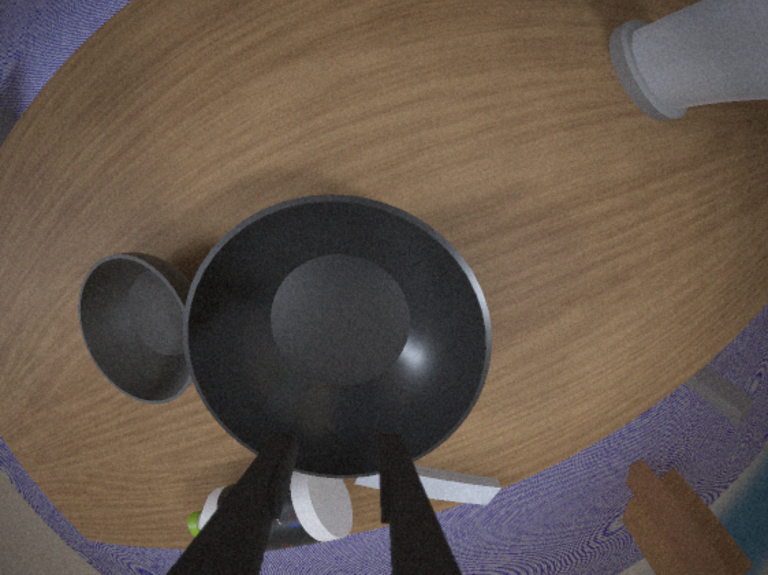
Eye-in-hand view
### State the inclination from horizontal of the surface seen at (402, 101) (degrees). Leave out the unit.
0

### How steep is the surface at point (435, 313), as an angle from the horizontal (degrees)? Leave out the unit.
48

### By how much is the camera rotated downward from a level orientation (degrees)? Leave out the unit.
75

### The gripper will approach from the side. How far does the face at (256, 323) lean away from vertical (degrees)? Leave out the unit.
47

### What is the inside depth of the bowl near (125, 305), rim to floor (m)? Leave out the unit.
0.040

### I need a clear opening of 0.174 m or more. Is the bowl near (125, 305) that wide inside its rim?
No.

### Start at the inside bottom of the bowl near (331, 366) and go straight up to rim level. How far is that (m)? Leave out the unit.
0.056

